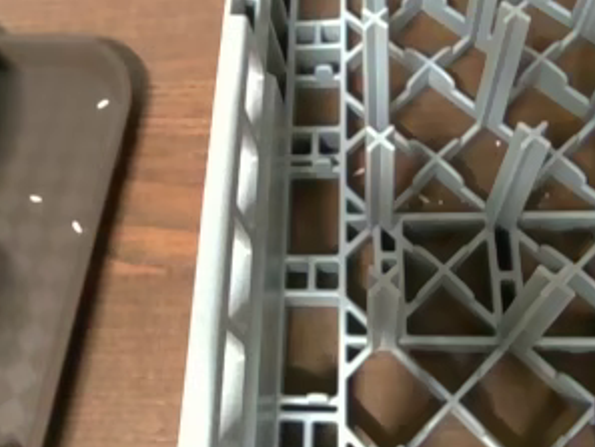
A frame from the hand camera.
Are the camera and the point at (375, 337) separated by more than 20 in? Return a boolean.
False
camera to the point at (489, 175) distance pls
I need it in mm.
309
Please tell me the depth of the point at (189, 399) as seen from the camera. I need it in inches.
7.6
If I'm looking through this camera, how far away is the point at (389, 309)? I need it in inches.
10.4
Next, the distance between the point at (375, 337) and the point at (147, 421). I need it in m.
0.108
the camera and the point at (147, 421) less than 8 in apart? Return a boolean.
False
